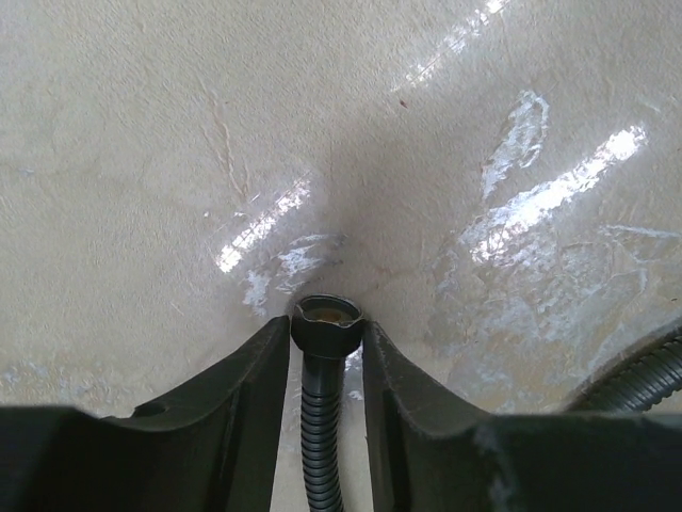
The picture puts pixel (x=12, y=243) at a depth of 158 millimetres.
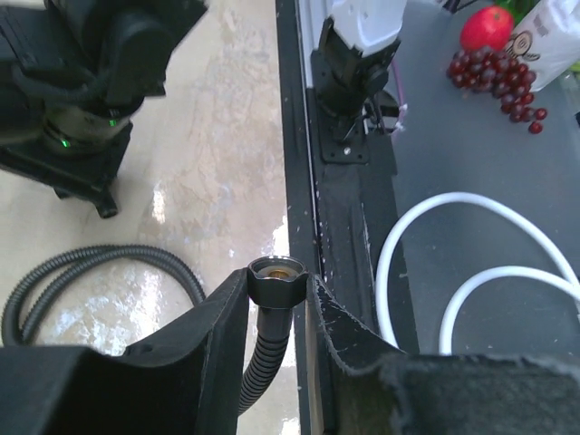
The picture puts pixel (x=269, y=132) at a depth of 492 millimetres.
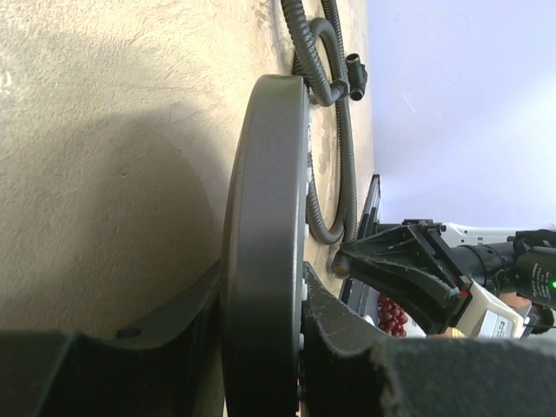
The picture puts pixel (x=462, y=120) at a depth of 859 millimetres.
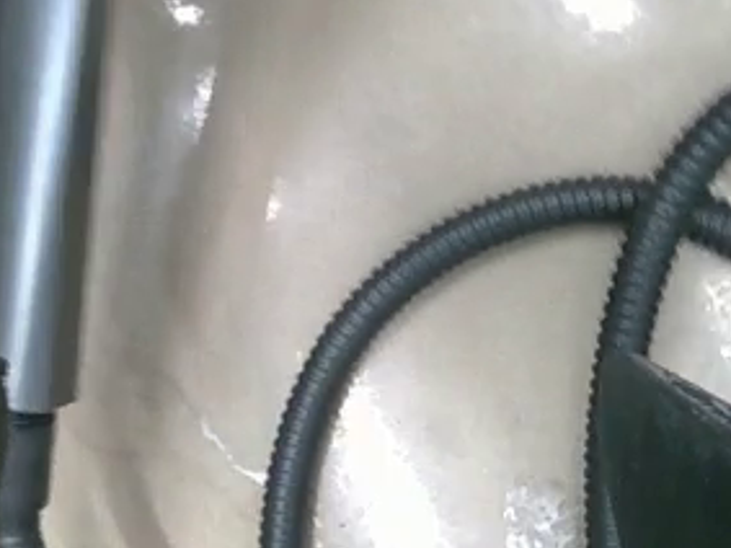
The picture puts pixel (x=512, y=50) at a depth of 283 millimetres.
